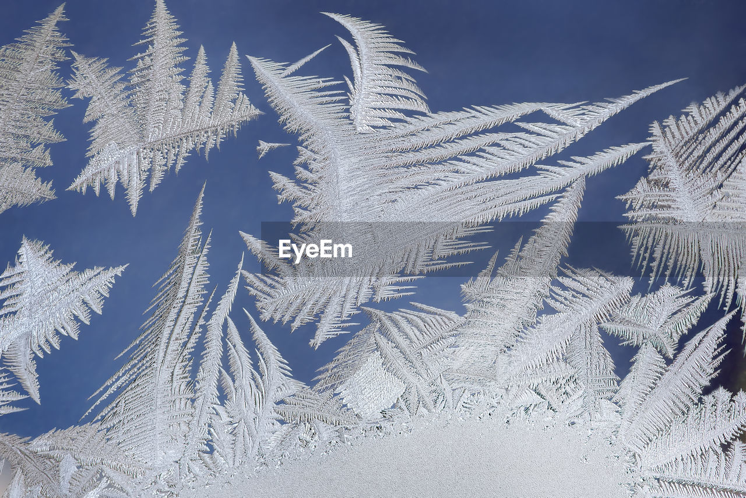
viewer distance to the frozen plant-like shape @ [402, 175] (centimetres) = 7.4
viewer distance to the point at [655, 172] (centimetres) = 7.4
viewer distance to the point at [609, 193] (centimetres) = 7.3
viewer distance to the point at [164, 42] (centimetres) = 7.5
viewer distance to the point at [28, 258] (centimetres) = 7.1
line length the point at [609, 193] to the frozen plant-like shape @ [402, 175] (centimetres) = 2.7
